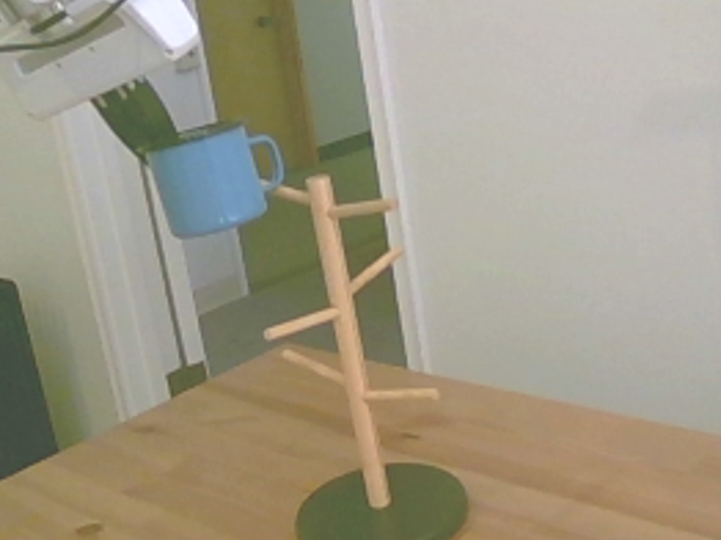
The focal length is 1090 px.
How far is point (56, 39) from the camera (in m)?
0.857
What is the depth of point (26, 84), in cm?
90.0
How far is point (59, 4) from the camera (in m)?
0.827
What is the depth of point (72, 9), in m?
0.815
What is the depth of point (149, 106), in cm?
88.2
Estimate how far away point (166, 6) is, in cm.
81.1
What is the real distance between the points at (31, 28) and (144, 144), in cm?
12.4
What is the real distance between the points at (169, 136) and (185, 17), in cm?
11.7
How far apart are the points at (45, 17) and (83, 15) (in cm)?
3.1
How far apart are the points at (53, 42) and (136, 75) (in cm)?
6.8
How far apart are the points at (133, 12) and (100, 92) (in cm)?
10.9
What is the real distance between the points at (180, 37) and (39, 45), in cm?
13.7
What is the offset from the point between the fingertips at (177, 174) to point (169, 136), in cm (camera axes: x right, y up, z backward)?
-0.3, 3.1, 1.7
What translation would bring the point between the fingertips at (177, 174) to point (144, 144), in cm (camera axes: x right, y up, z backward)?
-2.2, 2.4, 2.0
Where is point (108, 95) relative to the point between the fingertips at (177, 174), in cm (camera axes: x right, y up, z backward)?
-4.6, 6.3, 3.8
